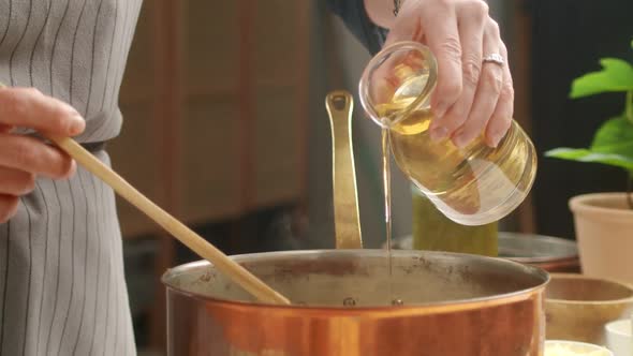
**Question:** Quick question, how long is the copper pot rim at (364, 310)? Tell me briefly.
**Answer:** Estimated 203 millimeters.

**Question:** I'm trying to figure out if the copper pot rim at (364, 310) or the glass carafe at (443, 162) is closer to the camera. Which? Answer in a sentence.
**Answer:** The copper pot rim is in front.

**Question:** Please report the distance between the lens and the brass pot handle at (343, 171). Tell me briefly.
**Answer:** 1008 millimeters or so.

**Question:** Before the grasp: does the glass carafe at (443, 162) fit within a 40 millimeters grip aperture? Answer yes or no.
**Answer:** No.

